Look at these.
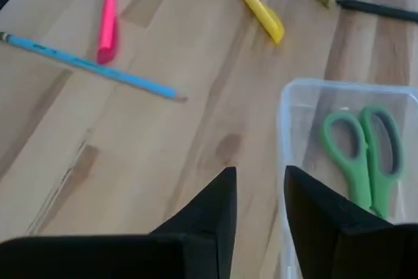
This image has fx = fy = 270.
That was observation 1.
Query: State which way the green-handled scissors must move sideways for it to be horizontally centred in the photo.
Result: left
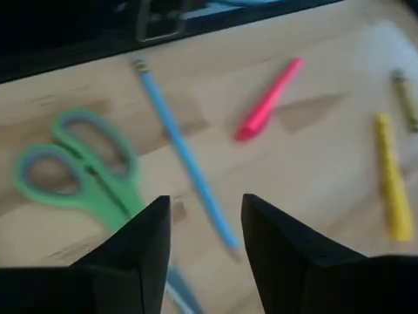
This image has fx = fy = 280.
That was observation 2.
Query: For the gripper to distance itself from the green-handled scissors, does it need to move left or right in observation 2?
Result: right
